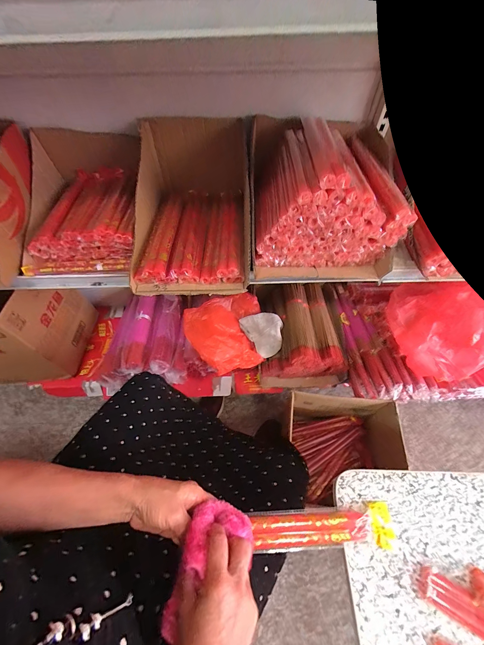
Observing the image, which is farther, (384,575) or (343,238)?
(343,238)

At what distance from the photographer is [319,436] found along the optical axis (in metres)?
0.954

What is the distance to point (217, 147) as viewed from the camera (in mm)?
810

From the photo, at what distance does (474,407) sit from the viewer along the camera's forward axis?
3.574 feet

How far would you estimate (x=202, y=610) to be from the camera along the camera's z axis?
250 mm

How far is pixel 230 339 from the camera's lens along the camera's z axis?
0.887 meters

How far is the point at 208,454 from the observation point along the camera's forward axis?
61.3 cm

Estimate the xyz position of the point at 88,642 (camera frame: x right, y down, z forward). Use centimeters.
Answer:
(-11.8, 24.6, 19.4)

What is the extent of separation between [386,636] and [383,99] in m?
0.940

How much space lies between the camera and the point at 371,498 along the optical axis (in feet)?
1.320

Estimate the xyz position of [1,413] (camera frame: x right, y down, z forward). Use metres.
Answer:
(-1.141, 0.432, 1.198)

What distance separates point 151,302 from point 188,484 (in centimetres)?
91.1

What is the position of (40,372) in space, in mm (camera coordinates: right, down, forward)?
(-800, 198, 1004)

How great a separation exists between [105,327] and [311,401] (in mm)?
1078

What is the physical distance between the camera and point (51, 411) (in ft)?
3.912

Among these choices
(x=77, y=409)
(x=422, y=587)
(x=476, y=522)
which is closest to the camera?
(x=422, y=587)

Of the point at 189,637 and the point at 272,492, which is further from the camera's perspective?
the point at 272,492

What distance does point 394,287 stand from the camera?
96.1 centimetres

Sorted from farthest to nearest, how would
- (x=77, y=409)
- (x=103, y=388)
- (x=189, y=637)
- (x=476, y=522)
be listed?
1. (x=77, y=409)
2. (x=103, y=388)
3. (x=476, y=522)
4. (x=189, y=637)

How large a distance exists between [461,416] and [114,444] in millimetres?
1322

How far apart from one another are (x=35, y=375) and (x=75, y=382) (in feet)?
0.478

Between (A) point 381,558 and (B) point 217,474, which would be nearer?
(A) point 381,558

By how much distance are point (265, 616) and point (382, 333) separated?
0.953 m
